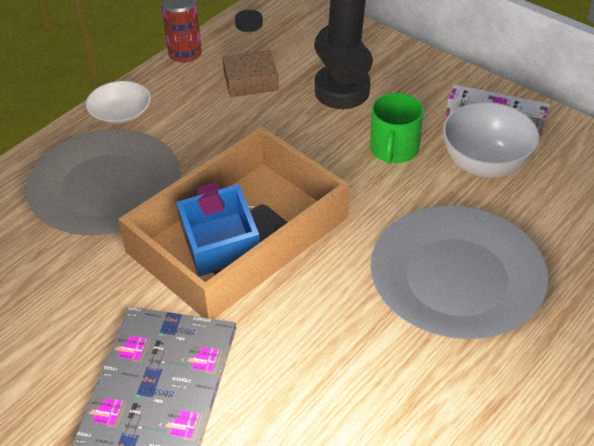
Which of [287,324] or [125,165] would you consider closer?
[287,324]

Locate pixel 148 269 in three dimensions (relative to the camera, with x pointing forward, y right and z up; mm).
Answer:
(1434, -228, -72)

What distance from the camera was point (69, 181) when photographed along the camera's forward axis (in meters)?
1.576

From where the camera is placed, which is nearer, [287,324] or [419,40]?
[287,324]

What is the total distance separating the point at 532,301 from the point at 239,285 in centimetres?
42.9

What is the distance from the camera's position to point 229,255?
1.406 metres

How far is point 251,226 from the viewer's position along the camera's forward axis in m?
1.395

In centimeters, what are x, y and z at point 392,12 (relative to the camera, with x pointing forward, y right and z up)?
(188.1, 19.2, 42.4)

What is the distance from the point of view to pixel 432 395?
4.187 feet

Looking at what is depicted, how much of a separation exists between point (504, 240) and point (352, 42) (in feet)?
1.452

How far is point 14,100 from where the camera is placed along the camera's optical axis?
293.4cm

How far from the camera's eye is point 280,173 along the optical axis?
1.574 metres

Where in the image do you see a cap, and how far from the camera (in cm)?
(249,20), 187.4 cm

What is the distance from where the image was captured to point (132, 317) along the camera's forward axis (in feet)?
4.462

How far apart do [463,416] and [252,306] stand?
0.348 meters

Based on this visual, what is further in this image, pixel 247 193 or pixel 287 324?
pixel 247 193

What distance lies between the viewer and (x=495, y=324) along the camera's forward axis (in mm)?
1339

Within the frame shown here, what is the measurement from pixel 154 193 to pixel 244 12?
1.745 ft
